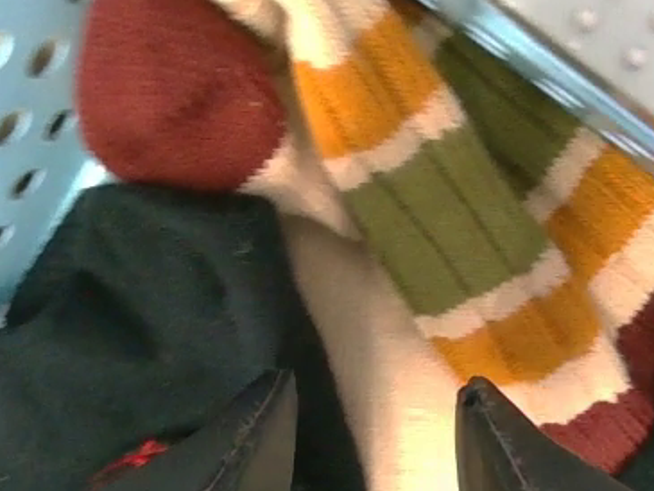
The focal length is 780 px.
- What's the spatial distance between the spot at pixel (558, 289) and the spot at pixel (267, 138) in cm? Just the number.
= 6.0
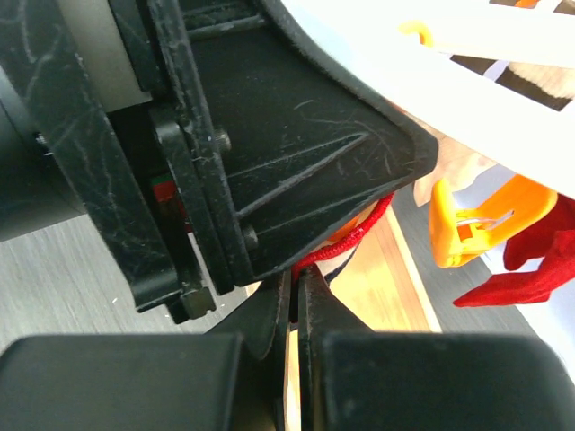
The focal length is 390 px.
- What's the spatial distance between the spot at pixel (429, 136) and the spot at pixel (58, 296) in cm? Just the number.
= 51.8
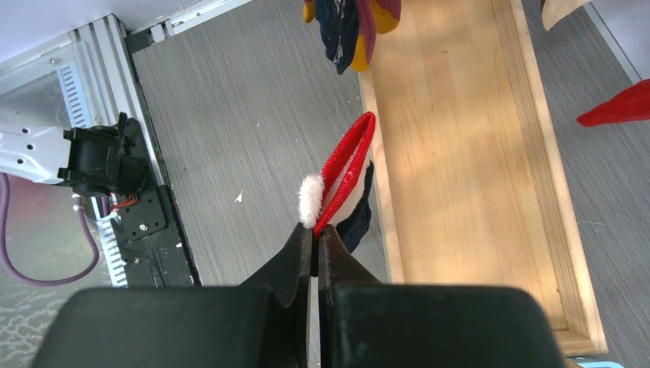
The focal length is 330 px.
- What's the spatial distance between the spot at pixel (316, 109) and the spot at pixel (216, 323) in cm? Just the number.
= 51.5
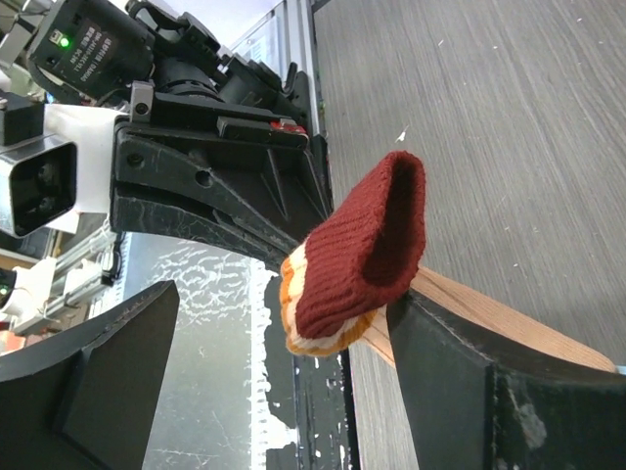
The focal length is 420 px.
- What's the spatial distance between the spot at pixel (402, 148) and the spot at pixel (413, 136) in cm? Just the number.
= 1.7
